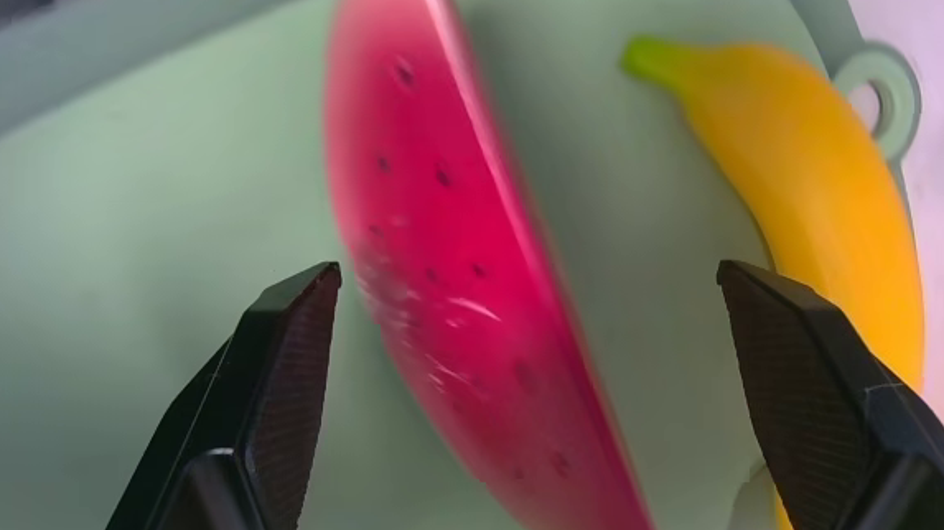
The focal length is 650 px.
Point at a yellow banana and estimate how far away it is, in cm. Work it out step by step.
Position in the image: (785, 137)
Edges: (759, 227), (872, 142)
Span in the image = sqrt((872 - 759)**2 + (227 - 142)**2) = 141 px
Actual span ~ 3.5 cm
Distance = focal length * actual span / span in the image = 650 * 3.5 / 141 = 16.1 cm
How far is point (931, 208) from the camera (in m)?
0.203
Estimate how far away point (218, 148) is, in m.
0.141
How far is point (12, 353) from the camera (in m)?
0.134
